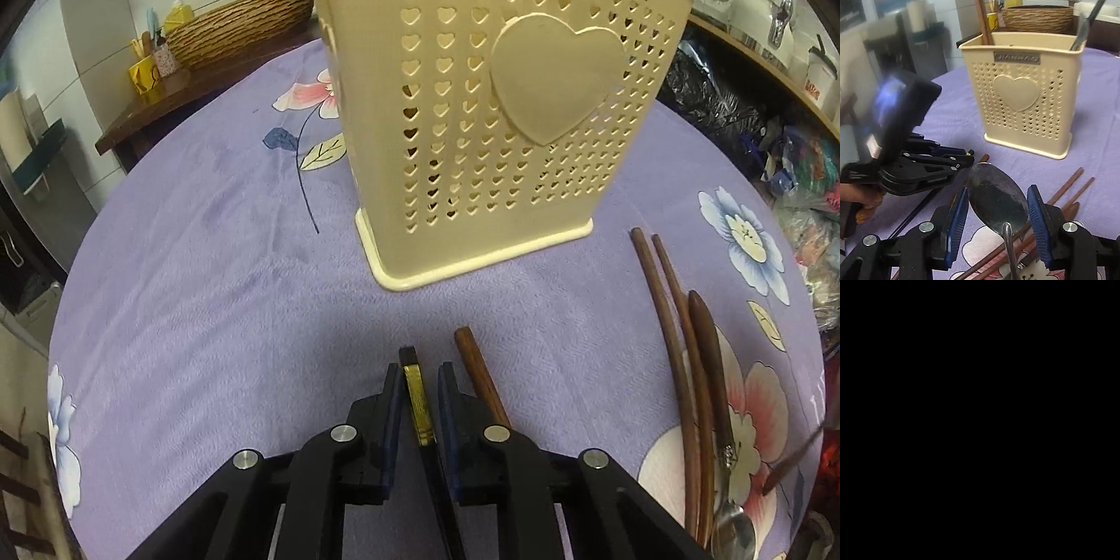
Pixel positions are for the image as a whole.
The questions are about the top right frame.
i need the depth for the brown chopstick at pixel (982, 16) 23.3 cm
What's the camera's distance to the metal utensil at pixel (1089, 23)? 15.8 cm
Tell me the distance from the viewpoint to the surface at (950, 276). 16.9 cm
